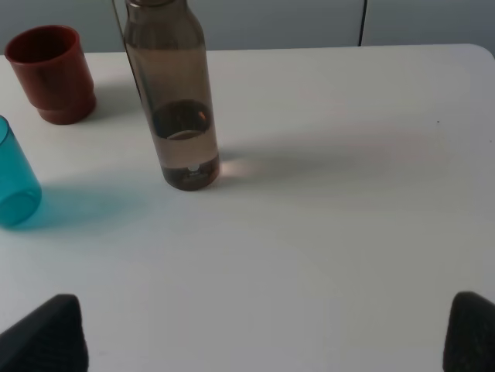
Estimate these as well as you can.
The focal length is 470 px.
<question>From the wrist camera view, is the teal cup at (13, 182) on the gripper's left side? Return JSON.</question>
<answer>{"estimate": true}</answer>
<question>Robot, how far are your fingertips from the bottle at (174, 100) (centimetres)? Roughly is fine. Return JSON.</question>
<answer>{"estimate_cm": 30}</answer>
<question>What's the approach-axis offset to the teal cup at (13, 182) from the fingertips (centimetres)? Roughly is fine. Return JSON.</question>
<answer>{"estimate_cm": 30}</answer>
